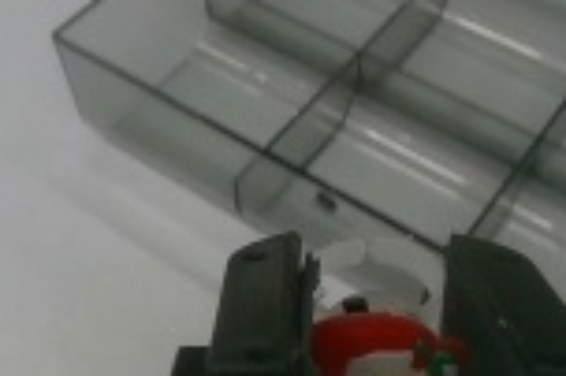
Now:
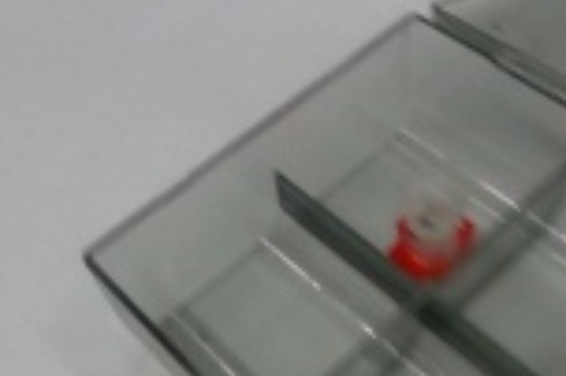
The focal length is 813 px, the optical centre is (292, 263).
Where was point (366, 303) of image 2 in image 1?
[305, 82]
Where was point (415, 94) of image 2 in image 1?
out of view
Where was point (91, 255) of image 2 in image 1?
[59, 32]
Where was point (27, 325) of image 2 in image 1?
out of view
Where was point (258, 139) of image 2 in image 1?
out of view
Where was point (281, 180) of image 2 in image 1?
out of view
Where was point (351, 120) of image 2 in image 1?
out of view
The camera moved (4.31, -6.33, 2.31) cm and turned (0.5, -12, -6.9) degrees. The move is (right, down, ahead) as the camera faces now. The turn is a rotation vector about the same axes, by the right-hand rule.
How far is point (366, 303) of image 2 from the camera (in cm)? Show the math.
Same point in image 1: (305, 82)
Lens distortion: small
Without the rotation = (305, 82) rotated by (-0.5, 12, 6.9) degrees = (500, 98)
Shift in y = 98 - 303 = -205 px
Pixels from centre = 98 - 263 = -165 px
Depth = (focal length * move down - pixels from centre * move ahead) / shift = (813 * (-6.33) - (-165) * 2.31) / (-205) = (-5146.29 - (-381.15)) / (-205) = -4765.14 / (-205) = 23.2 cm
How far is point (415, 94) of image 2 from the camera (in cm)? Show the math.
Same point in image 1: out of view, so can't triangulate
Estimated depth ≈ 25.8 cm
